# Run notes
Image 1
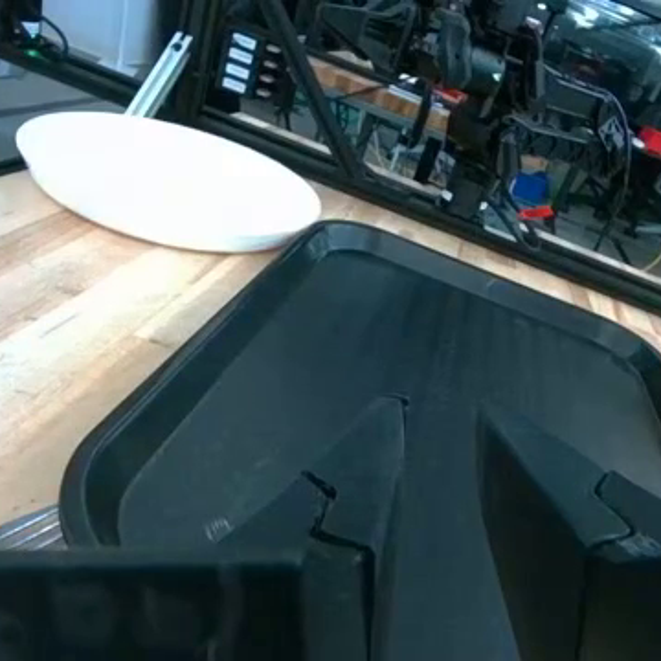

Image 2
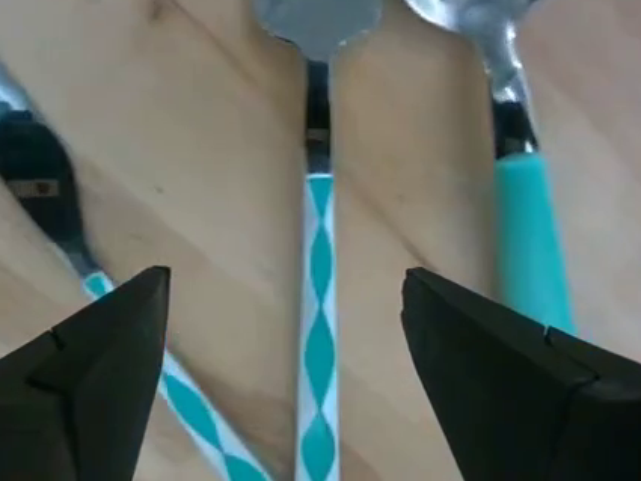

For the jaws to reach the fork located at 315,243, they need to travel 0.3 inches to the right, 0.1 inches up and 1.0 inches forward.
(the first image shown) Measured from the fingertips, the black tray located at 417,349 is 13.3 inches away.
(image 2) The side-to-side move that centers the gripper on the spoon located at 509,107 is 2.0 inches to the right.
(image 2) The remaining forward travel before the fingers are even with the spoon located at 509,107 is 0.8 inches.
